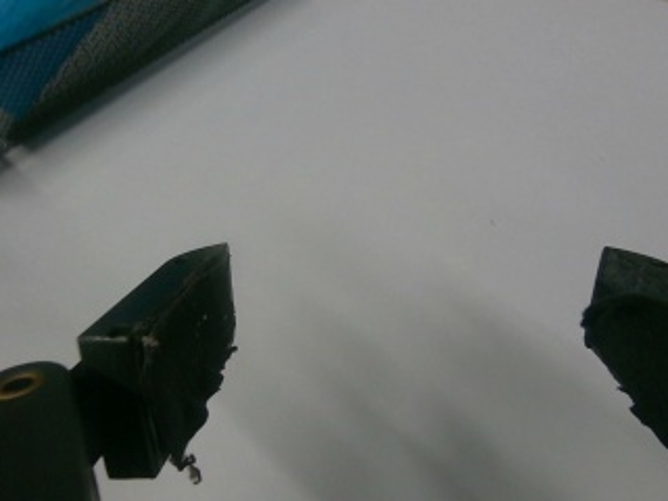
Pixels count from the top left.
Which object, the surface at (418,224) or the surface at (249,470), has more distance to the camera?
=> My answer is the surface at (418,224).
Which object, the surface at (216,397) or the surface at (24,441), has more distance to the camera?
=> My answer is the surface at (216,397).
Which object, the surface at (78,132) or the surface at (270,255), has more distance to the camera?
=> My answer is the surface at (78,132).
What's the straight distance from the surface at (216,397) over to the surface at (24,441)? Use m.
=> Just about 0.152 m.
